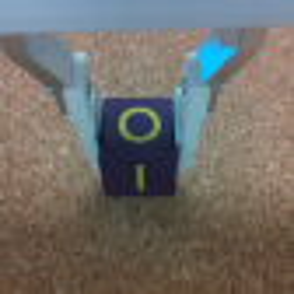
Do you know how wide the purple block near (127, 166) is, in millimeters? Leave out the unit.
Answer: 34
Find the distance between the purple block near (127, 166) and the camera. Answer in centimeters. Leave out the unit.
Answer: 18.4
